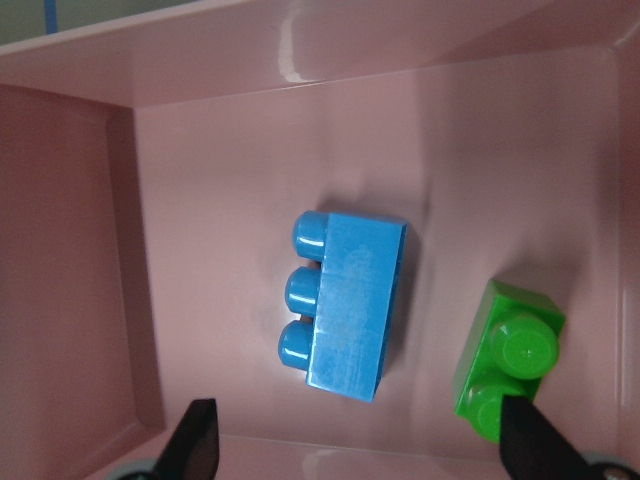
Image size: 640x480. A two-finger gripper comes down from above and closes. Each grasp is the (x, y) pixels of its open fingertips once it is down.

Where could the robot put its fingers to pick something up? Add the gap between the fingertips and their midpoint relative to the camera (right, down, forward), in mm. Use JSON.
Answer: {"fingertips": [[279, 278], [415, 308]], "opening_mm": 81, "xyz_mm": [13, 30, 266]}

